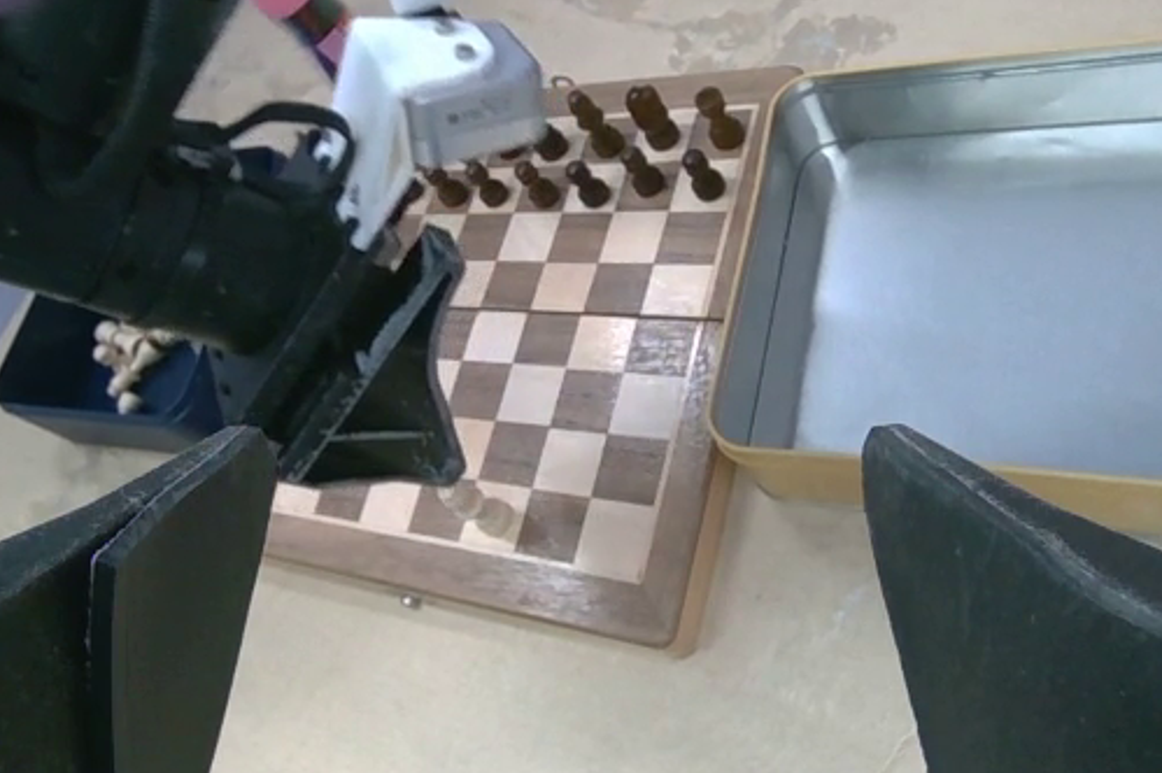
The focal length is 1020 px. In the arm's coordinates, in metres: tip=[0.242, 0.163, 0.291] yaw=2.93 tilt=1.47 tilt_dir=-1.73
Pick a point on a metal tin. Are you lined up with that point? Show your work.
Metal tin: at (986, 289)
Spot straight below the gripper: (930, 752)
Gap right in the image ≈ 0.057 m
Gap up in the image ≈ 0.178 m
Image right, in the arm's axes = (cos(yaw), sin(yaw)) = (cos(2.93), sin(2.93)) = (-0.978, 0.210)
Image up, in the arm's axes = (-sin(yaw), cos(yaw)) = (-0.210, -0.978)
Move = gap right * image right + gap up * image up = 0.057 * (-0.978, 0.210) + 0.178 * (-0.210, -0.978) = (-0.093, -0.162) m
New position = tip + move = (0.242, 0.163) + (-0.093, -0.162) = (0.149, 0.001) m
Distance to move = sqrt((-0.093)^2 + (-0.162)^2) = 0.187 m
Lined up (within 0.02 m)? 0.187 >= 0.02, so no
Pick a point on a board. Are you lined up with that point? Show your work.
Board: at (581, 336)
Spot straight below the gripper: (930, 752)
Gap right in the image ≈ -0.121 m
Gap up in the image ≈ 0.192 m
Image right, in the arm's axes = (cos(yaw), sin(yaw)) = (cos(2.93), sin(2.93)) = (-0.978, 0.210)
Image up, in the arm's axes = (-sin(yaw), cos(yaw)) = (-0.210, -0.978)
Move = gap right * image right + gap up * image up = -0.121 * (-0.978, 0.210) + 0.192 * (-0.210, -0.978) = (0.078, -0.213) m
New position = tip + move = (0.242, 0.163) + (0.078, -0.213) = (0.320, -0.050) m
Distance to move = sqrt(0.078^2 + (-0.213)^2) = 0.227 m
Lined up (within 0.02 m)? 0.227 >= 0.02, so no
